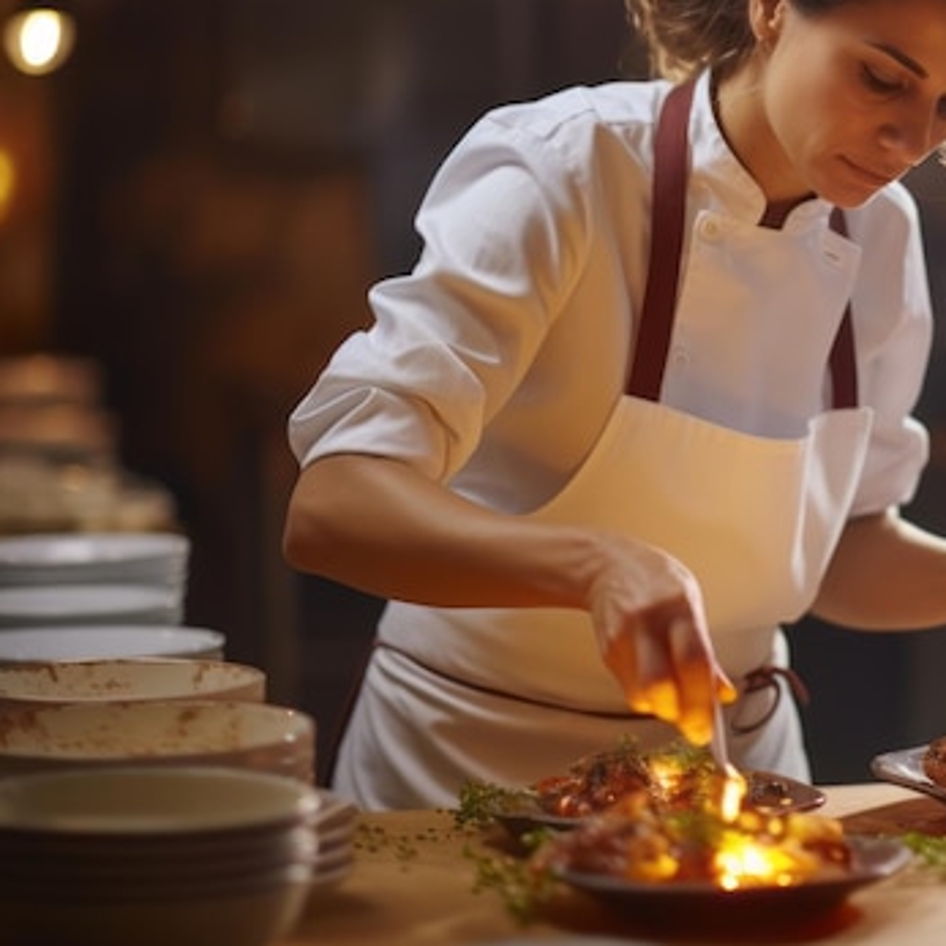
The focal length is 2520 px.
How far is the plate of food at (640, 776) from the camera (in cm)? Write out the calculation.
Edge pixels: (458, 819), (818, 789)
Real size: about 33.2 cm
Apparent size = sqrt((818 - 458)^2 + (819 - 789)^2) = 361 px
Depth = focal length * real size / apparent size = 2520 * 33.2 / 361 = 231.8 cm
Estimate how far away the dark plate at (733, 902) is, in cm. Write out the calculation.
Edge pixels: (575, 895), (908, 857)
Real size: about 26.8 cm
Apparent size = sqrt((908 - 575)^2 + (895 - 857)^2) = 335 px
Depth = focal length * real size / apparent size = 2520 * 26.8 / 335 = 201.6 cm
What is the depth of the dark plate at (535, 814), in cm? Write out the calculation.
Edge pixels: (494, 816), (823, 790)
Real size: about 31.4 cm
Apparent size = sqrt((823 - 494)^2 + (816 - 790)^2) = 330 px
Depth = focal length * real size / apparent size = 2520 * 31.4 / 330 = 239.8 cm
